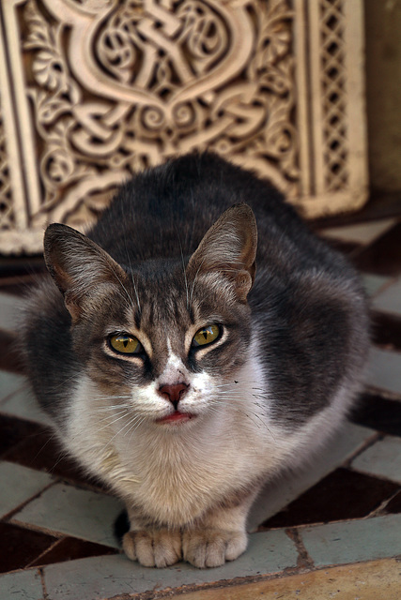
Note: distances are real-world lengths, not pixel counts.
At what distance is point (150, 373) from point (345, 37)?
2687mm

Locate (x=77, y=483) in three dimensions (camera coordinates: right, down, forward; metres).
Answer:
(-0.37, 0.55, 2.58)

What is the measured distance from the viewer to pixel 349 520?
2318 millimetres

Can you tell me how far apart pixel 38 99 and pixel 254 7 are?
107 centimetres

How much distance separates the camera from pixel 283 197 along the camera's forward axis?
3.10 meters

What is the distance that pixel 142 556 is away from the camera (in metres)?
2.18

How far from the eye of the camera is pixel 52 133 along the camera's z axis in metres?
3.89

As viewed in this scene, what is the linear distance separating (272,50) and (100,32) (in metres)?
0.81

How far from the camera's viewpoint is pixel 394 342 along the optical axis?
10.8 ft

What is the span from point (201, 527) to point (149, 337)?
24.0 inches

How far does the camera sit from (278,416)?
2.25 m

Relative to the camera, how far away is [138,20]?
380 centimetres

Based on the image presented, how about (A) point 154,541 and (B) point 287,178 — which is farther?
(B) point 287,178

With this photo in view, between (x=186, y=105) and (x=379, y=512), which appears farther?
(x=186, y=105)

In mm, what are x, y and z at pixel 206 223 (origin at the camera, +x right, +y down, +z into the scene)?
(17, -228, 2559)

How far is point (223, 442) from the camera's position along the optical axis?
7.04ft

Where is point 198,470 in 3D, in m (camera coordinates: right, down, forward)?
(0.00, 0.42, 2.13)

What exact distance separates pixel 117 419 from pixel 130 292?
0.31 metres

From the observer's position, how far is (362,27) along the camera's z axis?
13.4 feet

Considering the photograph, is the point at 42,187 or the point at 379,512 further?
the point at 42,187

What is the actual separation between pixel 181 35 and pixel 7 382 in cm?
177
